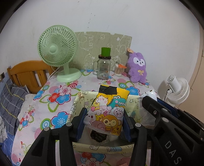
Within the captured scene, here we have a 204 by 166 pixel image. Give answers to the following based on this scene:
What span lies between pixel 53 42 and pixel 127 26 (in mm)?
459

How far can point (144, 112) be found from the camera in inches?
4.29

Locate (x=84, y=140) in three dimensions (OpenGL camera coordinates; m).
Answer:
(-0.056, -0.152, -0.194)

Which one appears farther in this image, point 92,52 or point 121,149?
point 92,52

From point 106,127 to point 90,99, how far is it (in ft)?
0.494

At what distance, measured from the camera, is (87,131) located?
215 mm

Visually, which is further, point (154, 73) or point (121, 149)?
point (154, 73)

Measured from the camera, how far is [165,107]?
0.233 feet

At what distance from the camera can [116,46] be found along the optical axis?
0.479 metres

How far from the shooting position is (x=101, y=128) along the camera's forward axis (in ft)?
0.290

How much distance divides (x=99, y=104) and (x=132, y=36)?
541mm

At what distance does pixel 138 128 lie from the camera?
2.65 inches

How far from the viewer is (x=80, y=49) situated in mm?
487

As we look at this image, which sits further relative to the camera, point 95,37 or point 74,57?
point 74,57

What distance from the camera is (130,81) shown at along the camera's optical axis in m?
0.481

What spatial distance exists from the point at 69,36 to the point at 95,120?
337mm

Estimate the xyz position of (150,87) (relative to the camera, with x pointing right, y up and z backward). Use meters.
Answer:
(0.316, 0.013, -0.452)
